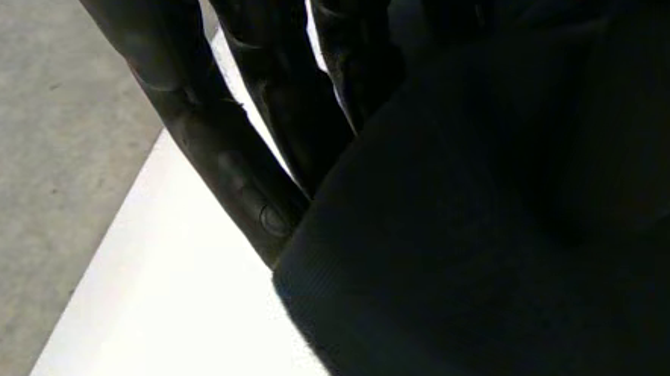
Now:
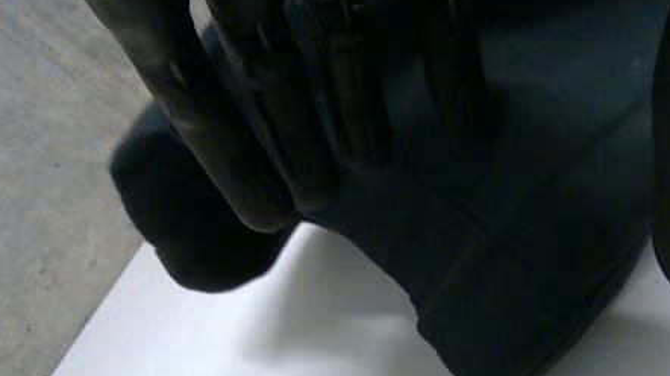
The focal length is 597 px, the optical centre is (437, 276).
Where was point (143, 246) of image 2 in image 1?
[149, 157]
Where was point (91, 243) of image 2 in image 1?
[97, 162]
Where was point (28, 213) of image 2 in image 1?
[33, 135]
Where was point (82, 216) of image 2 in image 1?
[85, 136]
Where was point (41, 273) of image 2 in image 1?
[54, 193]
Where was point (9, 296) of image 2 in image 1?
[28, 216]
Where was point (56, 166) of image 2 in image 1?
[54, 88]
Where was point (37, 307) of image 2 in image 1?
[54, 225]
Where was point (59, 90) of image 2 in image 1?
[47, 11]
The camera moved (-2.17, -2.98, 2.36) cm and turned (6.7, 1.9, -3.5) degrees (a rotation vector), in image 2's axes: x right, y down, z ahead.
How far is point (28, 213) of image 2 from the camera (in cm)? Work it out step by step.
Same point in image 1: (33, 135)
Lens distortion: small
Corrected for the turn = (33, 135) rotated by (-6.7, -1.9, 3.5) degrees = (21, 180)
Parallax in y = 180 - 213 = -33 px
Pixels from centre = 180 - 276 = -96 px
Depth = (focal length · move down - pixels from centre · move ahead) / parallax = (597 · (-2.98) - (-96) · 2.36) / (-33) = (-1779.06 - (-226.56)) / (-33) = -1552.5 / (-33) = 47.0 cm
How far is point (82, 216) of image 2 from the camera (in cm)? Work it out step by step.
Same point in image 1: (85, 136)
Lens distortion: small
Corrected for the turn = (85, 136) rotated by (-6.7, -1.9, 3.5) degrees = (73, 184)
Parallax in y = 184 - 216 = -32 px
Pixels from centre = 184 - 276 = -92 px
Depth = (focal length · move down - pixels from centre · move ahead) / parallax = (597 · (-2.98) - (-92) · 2.36) / (-32) = (-1779.06 - (-217.12)) / (-32) = -1561.94 / (-32) = 48.8 cm
